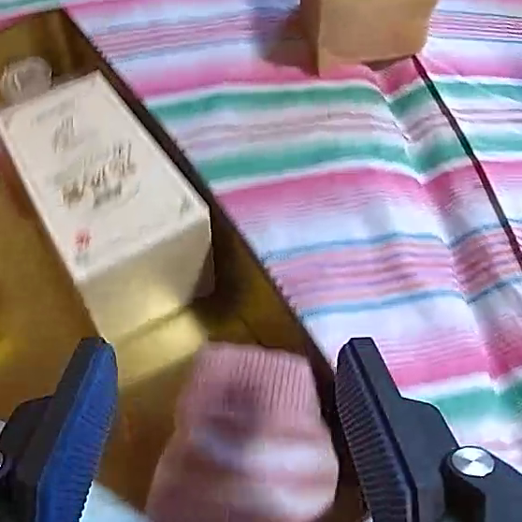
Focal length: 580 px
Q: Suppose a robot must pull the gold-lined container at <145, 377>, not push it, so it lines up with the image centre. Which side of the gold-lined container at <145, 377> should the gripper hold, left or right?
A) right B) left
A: A
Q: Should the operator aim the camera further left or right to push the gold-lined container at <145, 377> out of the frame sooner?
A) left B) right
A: B
